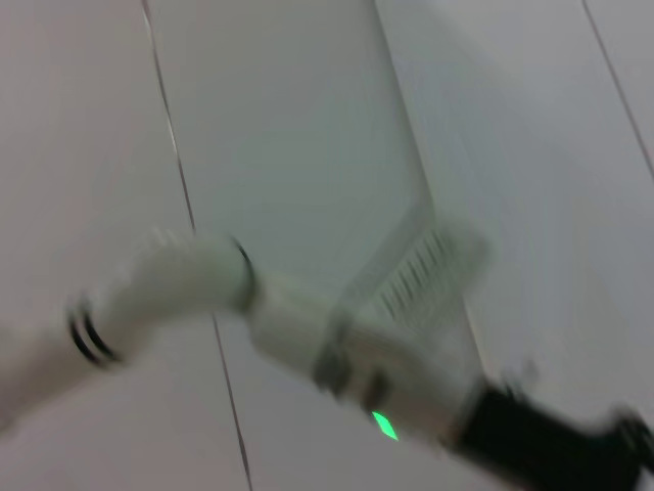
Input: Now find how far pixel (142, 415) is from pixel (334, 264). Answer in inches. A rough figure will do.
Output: 13
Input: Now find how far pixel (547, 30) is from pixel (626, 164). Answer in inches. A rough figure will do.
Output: 8
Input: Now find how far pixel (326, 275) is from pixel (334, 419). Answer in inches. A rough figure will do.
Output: 8
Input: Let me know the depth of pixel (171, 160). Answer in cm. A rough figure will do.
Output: 90
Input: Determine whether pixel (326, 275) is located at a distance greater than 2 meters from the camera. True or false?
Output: False.
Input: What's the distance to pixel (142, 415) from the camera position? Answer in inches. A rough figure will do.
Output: 32
